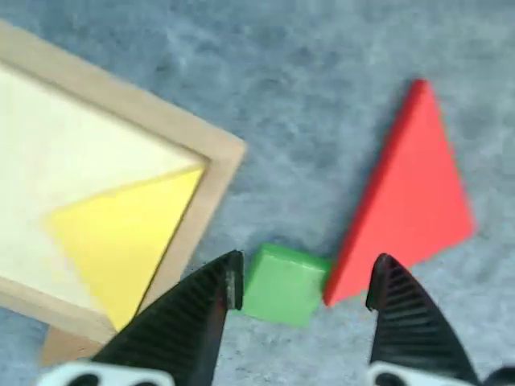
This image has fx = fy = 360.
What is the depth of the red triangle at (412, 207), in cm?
15.6
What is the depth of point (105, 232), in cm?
15.0
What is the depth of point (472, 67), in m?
0.13
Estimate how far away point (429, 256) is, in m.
0.16
